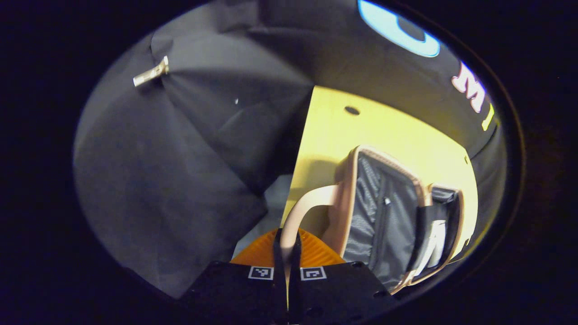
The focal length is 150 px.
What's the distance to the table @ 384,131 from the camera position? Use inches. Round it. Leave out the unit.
15

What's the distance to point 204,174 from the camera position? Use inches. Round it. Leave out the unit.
14

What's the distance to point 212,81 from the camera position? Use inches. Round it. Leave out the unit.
11

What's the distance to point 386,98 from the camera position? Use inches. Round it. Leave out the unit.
17

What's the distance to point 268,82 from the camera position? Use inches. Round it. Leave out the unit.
16

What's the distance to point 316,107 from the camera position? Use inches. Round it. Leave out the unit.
16

